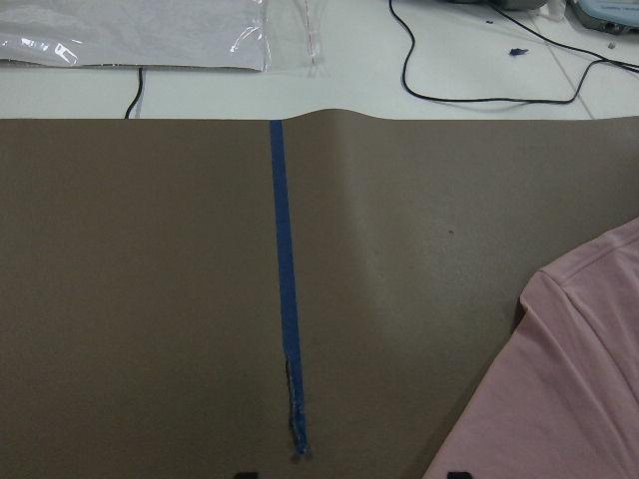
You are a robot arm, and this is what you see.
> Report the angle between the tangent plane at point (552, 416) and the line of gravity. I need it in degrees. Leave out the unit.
89
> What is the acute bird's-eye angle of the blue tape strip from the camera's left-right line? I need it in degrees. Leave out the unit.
84
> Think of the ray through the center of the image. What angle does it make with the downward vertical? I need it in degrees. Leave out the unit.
34
